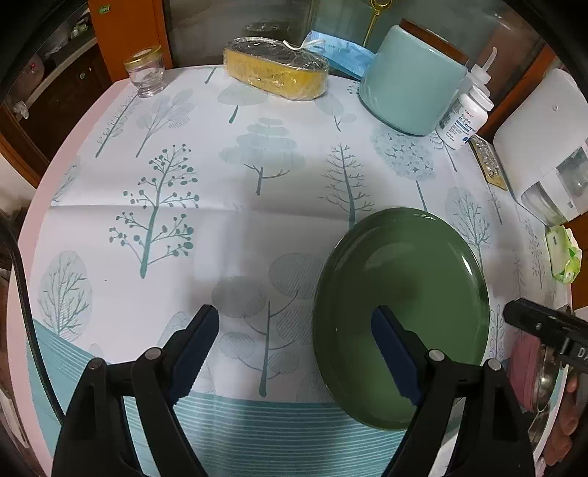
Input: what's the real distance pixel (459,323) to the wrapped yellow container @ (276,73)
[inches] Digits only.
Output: 12.5
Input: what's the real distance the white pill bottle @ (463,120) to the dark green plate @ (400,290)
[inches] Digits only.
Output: 9.7
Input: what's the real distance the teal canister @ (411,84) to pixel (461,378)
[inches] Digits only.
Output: 9.9
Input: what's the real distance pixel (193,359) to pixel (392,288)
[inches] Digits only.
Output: 5.8
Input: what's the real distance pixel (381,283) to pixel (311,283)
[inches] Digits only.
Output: 2.2
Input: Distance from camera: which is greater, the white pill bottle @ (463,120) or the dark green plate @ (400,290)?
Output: white pill bottle
